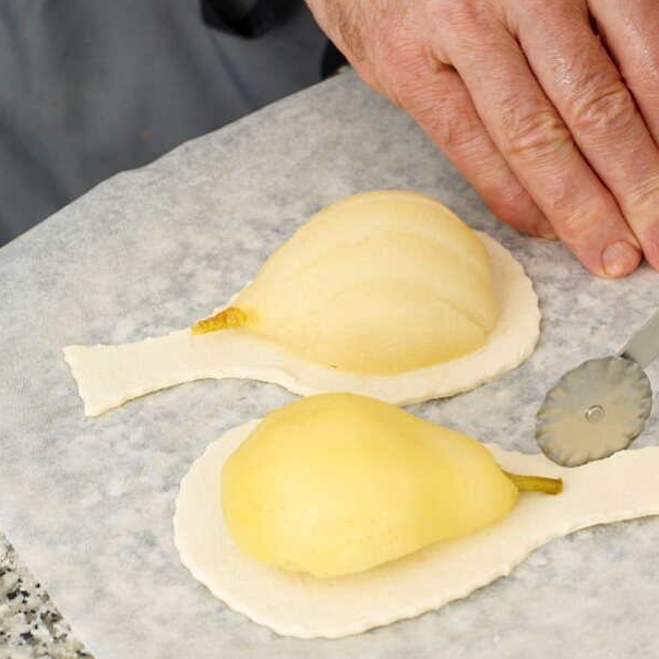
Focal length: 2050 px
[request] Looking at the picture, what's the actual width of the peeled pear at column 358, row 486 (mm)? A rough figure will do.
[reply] About 49 millimetres
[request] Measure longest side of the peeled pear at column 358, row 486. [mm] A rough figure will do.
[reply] About 95 millimetres
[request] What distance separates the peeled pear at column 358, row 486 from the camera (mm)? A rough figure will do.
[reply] About 565 millimetres
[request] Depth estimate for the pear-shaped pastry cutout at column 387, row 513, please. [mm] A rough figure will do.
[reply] About 566 millimetres
